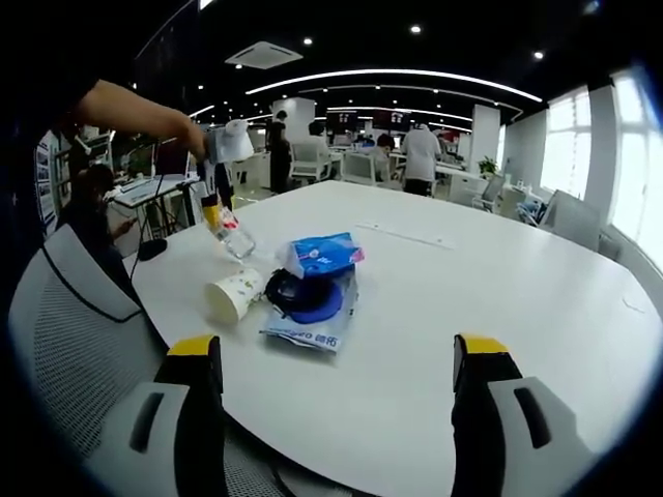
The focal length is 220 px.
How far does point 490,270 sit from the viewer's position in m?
0.447

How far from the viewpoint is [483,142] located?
4170mm

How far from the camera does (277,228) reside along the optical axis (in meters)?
0.629

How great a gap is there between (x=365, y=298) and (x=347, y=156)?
8.695ft

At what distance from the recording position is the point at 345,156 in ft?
9.049

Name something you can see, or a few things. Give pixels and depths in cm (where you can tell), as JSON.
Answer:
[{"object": "flat blue packet", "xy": [312, 322], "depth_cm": 29.9}, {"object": "grey mesh chair", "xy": [74, 331]}]

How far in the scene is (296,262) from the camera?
1.109 ft

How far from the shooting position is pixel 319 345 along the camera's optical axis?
252mm

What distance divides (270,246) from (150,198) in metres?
0.472

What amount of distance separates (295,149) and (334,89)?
11.928 feet

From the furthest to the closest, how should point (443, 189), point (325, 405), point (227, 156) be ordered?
1. point (443, 189)
2. point (227, 156)
3. point (325, 405)

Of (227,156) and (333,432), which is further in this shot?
(227,156)

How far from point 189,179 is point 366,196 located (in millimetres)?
780

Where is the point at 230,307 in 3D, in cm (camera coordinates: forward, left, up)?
(26.7, 14.4, -8.5)

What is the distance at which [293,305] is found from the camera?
0.316 meters

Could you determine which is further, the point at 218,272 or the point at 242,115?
the point at 242,115

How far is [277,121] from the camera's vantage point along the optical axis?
326.5cm

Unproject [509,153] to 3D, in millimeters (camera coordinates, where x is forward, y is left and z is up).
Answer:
(3828, -4305, 2269)
